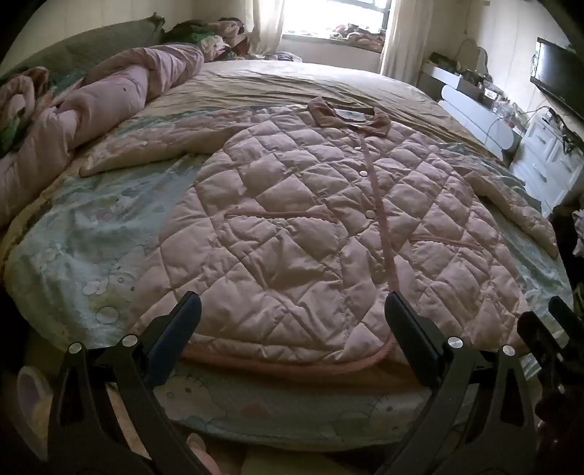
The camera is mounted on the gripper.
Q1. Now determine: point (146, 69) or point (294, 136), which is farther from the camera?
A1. Point (146, 69).

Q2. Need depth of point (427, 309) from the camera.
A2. 198 mm.

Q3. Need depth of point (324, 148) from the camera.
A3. 411 mm.

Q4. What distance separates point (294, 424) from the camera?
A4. 157 mm.

